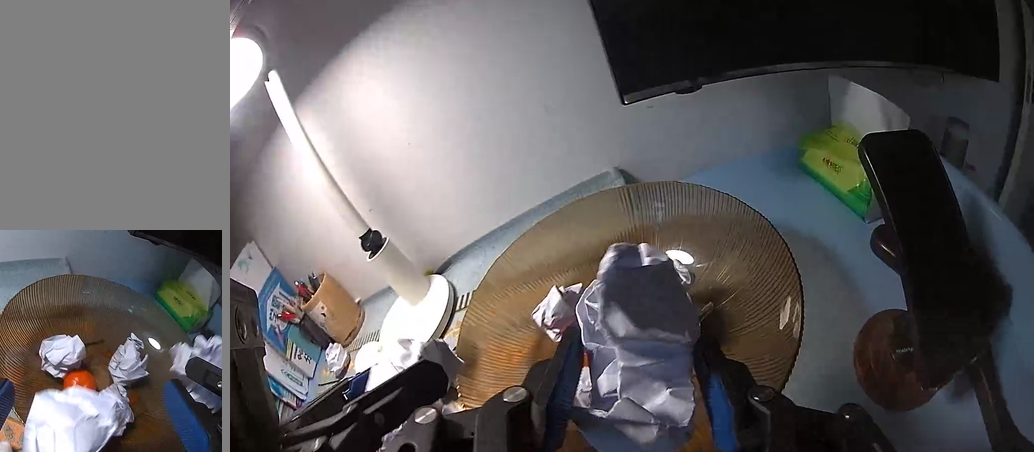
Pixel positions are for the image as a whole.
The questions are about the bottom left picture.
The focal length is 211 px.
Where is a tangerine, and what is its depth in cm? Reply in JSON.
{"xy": [79, 379], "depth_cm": 23.1}
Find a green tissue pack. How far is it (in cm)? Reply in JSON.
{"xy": [185, 304], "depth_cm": 46.4}
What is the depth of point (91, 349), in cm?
31.5
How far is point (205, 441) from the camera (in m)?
0.07
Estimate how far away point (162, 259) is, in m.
0.53
